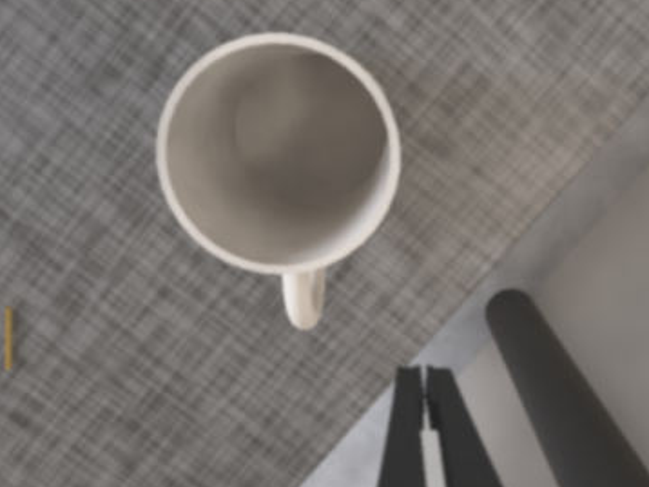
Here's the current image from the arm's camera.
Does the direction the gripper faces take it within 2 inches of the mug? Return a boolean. false
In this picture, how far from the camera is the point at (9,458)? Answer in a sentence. From the viewpoint of this photo, the point at (9,458) is 13.8 inches away.
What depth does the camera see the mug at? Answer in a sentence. In camera coordinates, the mug has a depth of 12.8 inches.
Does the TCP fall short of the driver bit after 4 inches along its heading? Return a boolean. true
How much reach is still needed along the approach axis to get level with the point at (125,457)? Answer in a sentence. In the gripper's forward direction, the gap from the tips to the point at (125,457) measures 7.8 inches.
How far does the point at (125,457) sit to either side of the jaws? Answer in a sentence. The left/right displacement of the point at (125,457) relative to the tool tip is 5.8 inches left.
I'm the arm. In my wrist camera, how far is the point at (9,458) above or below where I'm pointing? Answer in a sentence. In the eye-in-hand camera, the up/down gap between the gripper's aim and the point at (9,458) is 5.9 inches down.
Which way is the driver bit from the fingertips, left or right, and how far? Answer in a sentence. The lateral offset of the driver bit from the gripper fingertips is 8.0 inches left.
